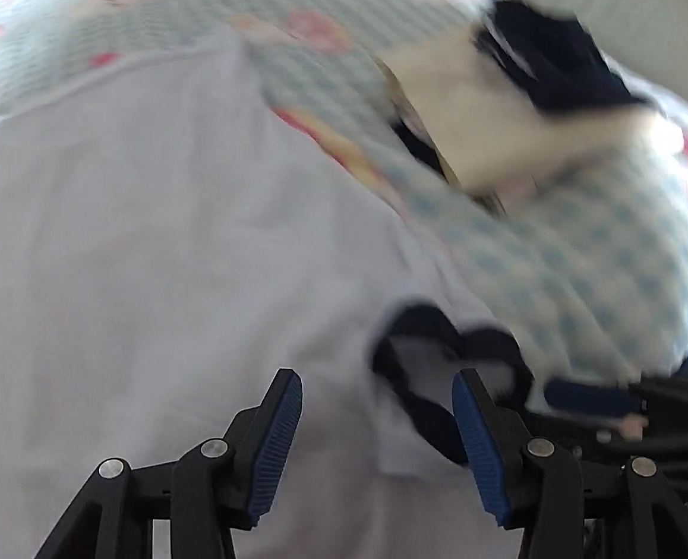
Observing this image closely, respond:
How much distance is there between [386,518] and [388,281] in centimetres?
11.2

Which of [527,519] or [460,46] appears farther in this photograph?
[460,46]

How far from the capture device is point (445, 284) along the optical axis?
7.18 inches

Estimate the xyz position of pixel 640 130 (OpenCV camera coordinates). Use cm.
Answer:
(24.3, -12.7, 21.1)

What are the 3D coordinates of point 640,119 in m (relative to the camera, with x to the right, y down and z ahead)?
(0.239, -0.134, 0.204)

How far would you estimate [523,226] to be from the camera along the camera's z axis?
0.701ft

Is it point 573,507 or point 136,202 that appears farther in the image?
point 136,202

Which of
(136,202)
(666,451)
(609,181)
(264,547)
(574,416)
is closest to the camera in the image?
(666,451)

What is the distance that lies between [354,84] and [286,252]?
0.198m

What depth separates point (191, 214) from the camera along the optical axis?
0.627 ft

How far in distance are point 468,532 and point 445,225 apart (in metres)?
0.165

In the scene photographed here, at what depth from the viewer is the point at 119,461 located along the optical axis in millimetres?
69

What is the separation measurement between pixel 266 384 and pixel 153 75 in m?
0.291

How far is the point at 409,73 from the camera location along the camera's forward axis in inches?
10.21

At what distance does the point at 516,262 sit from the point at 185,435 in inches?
7.52

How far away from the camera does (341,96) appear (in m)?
0.280

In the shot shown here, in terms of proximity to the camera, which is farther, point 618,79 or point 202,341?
point 618,79

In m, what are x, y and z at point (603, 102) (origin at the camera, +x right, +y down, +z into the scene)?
(0.188, -0.133, 0.197)

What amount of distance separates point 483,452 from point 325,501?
7.6 centimetres

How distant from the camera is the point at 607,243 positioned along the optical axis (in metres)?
0.222

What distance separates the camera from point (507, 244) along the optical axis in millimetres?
202

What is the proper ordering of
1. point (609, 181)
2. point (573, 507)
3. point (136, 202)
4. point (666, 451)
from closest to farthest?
point (573, 507)
point (666, 451)
point (136, 202)
point (609, 181)

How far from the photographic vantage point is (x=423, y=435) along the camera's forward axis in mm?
136
